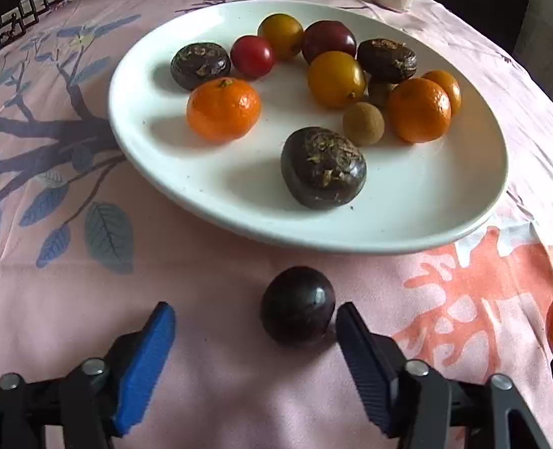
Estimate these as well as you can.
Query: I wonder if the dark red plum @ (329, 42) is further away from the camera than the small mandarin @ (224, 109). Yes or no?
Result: yes
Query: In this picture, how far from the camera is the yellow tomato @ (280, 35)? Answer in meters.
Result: 0.19 meters
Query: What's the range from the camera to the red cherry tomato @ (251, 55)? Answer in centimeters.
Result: 18 centimeters
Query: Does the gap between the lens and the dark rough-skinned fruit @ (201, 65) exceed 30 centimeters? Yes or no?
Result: no
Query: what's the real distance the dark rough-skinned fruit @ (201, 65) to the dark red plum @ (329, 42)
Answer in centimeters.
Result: 9 centimeters
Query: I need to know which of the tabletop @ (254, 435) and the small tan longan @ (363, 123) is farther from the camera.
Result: the small tan longan
